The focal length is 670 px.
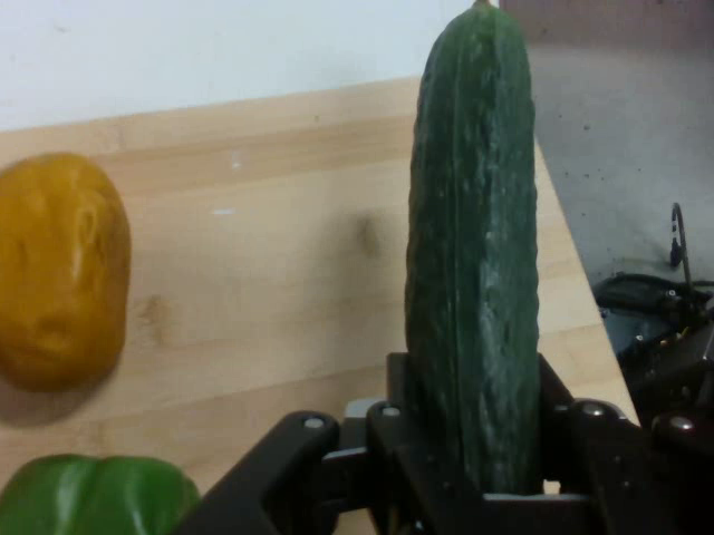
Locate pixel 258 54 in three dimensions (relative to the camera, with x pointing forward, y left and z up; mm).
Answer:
(337, 49, 106)

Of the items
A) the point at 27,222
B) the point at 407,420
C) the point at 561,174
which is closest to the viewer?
the point at 407,420

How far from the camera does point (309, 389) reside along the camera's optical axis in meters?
0.272

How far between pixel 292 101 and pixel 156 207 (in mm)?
81

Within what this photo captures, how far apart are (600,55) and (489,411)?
108.5 cm

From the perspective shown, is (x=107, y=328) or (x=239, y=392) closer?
(x=107, y=328)

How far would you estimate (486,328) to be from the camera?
0.473 ft

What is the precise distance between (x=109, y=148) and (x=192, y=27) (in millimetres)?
80

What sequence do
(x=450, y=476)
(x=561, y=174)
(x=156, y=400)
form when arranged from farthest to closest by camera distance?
1. (x=561, y=174)
2. (x=156, y=400)
3. (x=450, y=476)

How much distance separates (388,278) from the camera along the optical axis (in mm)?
291

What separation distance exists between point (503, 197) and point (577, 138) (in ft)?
3.124

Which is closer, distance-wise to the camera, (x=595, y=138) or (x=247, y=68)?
(x=247, y=68)

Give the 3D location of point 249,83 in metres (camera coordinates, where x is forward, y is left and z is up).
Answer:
(0.330, 0.053, 0.090)

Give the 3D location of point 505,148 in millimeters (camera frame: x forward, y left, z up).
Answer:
(155, -34, 27)

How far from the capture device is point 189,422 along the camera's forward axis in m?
0.265

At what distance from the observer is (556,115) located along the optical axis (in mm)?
1047

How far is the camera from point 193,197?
0.978 feet

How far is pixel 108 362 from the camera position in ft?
0.820

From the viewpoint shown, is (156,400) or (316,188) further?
(316,188)

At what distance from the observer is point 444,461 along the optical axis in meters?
0.111

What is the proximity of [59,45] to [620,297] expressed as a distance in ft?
2.614

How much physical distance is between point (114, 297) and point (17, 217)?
43mm

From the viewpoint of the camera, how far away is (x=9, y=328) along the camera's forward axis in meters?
0.228
